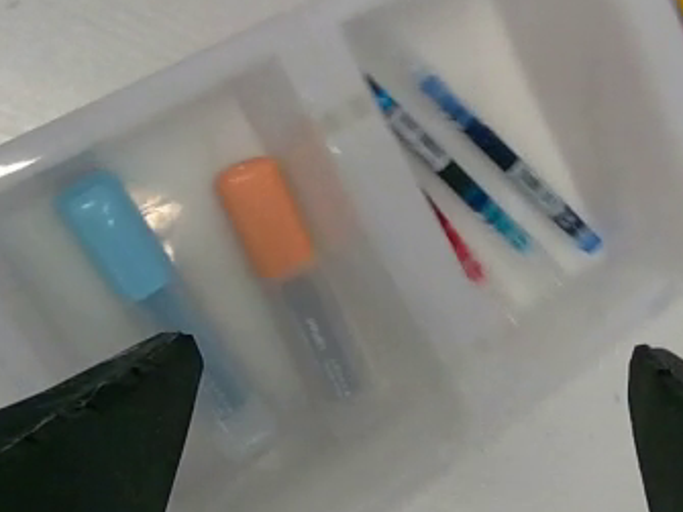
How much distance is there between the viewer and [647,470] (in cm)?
12.9

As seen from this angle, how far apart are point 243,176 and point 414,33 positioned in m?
0.10

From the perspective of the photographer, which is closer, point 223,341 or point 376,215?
point 376,215

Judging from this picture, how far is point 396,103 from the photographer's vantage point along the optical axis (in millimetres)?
326

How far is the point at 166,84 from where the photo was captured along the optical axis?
233 millimetres

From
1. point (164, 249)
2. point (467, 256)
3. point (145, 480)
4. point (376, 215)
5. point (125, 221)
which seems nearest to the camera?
point (145, 480)

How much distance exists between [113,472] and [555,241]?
0.901 ft

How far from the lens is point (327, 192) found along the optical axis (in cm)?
27.0

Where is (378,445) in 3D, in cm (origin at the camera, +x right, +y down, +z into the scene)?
(1.5, 7.5, 31.6)

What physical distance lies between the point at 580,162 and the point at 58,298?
221mm

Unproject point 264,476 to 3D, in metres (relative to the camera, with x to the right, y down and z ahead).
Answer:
(-0.030, 0.088, 0.325)

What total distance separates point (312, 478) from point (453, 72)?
177mm

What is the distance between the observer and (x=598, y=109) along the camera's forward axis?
0.32 m

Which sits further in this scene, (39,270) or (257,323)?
(257,323)

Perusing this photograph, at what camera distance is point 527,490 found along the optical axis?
0.36m

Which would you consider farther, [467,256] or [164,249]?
[467,256]

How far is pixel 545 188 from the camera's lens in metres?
0.35

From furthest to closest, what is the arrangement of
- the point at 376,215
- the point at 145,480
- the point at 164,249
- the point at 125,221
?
1. the point at 164,249
2. the point at 125,221
3. the point at 376,215
4. the point at 145,480

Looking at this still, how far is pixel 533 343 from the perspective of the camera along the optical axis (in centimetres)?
32.9

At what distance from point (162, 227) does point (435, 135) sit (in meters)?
0.12

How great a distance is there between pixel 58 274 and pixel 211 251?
5.4 centimetres

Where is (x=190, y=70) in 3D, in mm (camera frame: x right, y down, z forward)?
(-42, -53, 235)

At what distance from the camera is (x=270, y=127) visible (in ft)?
0.95
